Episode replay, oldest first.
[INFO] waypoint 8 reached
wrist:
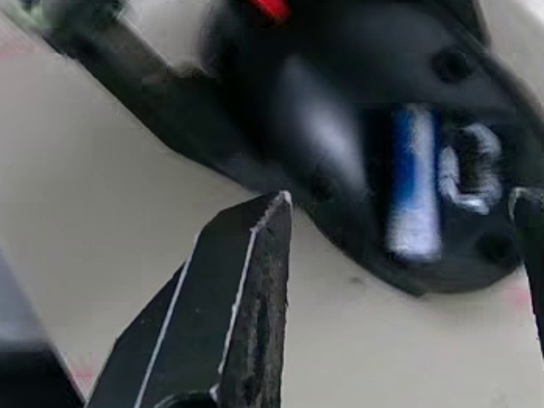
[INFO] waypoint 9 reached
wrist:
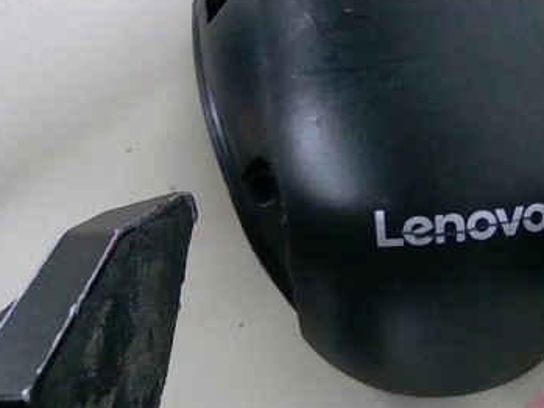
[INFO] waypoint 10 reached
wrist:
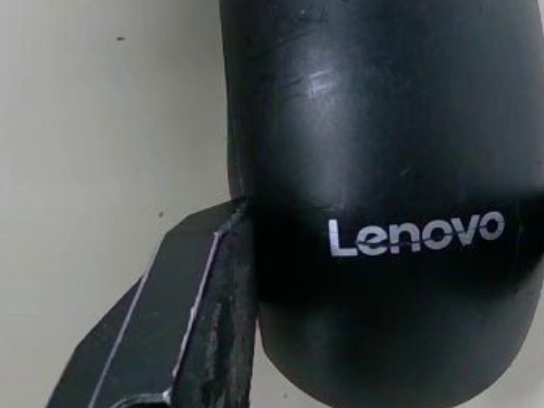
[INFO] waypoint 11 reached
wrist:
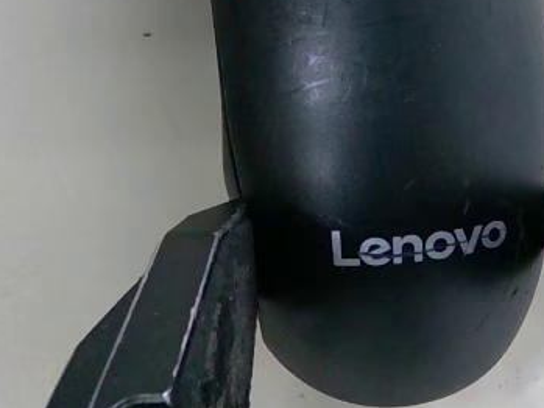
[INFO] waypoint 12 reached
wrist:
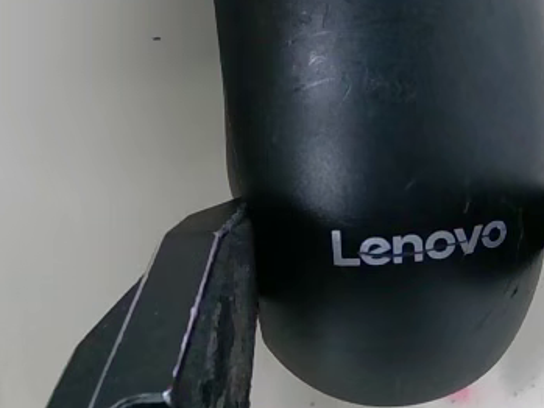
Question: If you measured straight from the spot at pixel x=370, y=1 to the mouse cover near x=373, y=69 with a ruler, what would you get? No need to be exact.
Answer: approximately 10 millimetres

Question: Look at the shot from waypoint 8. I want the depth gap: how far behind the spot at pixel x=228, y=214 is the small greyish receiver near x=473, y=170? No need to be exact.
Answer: approximately 55 millimetres

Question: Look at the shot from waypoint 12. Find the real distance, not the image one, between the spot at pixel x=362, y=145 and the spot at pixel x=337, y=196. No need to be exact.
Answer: approximately 8 millimetres

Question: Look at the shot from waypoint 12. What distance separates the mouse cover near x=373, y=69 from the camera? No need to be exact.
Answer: approximately 85 millimetres

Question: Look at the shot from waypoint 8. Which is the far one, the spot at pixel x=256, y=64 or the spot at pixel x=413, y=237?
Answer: the spot at pixel x=256, y=64

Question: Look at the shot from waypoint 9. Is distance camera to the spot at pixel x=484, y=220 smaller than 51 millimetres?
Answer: no

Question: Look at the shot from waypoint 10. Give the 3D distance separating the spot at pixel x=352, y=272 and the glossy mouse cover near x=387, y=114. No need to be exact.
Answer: approximately 23 millimetres

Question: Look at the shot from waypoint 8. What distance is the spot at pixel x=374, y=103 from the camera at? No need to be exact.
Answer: approximately 146 millimetres

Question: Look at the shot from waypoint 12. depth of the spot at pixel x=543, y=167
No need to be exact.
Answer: approximately 92 millimetres

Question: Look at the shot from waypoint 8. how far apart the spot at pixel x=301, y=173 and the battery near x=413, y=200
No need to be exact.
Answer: approximately 31 millimetres

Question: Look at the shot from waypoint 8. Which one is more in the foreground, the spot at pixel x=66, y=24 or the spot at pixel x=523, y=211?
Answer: the spot at pixel x=523, y=211

